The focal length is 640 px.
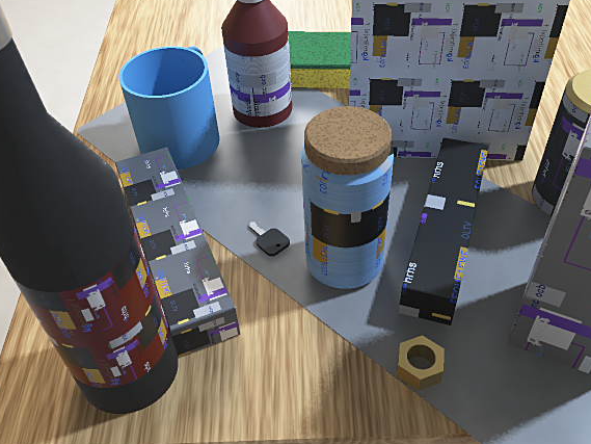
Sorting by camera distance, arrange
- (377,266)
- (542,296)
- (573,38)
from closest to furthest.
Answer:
(542,296) < (377,266) < (573,38)

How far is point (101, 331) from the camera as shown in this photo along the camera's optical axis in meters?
0.386

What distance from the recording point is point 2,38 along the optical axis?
10.76 inches

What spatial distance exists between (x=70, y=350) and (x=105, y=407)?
77 mm

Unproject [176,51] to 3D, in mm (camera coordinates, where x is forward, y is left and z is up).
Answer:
(631, 118, 168)

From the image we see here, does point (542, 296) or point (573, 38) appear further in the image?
point (573, 38)

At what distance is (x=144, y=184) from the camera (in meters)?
0.570

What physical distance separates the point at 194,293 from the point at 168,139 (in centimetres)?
18.7

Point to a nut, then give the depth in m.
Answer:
(425,351), 0.477 m

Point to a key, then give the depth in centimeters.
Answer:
[270,240], 56.4 centimeters

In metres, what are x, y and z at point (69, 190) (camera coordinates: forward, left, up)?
(0.322, 0.115, 0.016)

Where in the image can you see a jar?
(346,194)

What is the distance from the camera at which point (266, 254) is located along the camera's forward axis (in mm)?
559

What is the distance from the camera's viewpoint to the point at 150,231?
53.2 centimetres

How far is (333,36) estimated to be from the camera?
0.731 metres

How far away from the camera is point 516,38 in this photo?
530mm

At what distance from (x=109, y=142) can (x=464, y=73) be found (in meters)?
0.364

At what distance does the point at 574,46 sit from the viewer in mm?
755

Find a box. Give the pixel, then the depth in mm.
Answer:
(178, 253), 514 mm

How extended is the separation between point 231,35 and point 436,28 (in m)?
0.195
